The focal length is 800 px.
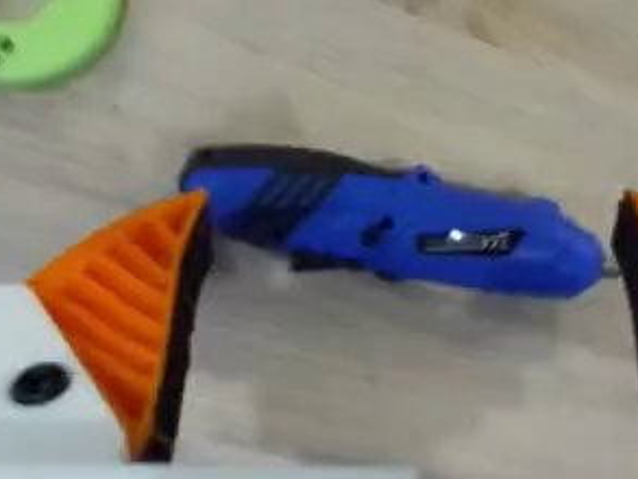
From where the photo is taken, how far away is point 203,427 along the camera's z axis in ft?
1.273

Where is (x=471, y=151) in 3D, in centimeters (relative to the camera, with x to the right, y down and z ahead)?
(7.8, -4.5, 40.2)

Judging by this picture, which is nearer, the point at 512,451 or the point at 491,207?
the point at 491,207

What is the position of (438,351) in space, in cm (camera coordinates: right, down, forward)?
(6.1, 5.6, 40.3)

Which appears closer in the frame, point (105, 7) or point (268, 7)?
point (105, 7)

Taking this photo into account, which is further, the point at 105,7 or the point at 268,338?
the point at 268,338

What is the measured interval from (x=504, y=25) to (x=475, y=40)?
18 mm

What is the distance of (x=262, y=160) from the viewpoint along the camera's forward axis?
0.354m

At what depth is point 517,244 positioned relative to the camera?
1.177ft

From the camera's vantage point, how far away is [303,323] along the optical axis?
393mm

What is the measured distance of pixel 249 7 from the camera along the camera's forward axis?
0.382 meters

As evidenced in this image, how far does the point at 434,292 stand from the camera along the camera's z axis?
40.1 centimetres

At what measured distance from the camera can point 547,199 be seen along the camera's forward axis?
1.231ft

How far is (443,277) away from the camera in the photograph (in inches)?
14.41

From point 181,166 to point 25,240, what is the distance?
0.075 metres

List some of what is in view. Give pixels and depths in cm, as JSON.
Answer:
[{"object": "screwdriver", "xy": [393, 227], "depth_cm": 35.3}]

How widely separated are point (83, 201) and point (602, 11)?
0.924ft

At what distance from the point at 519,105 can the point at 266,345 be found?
0.177 m
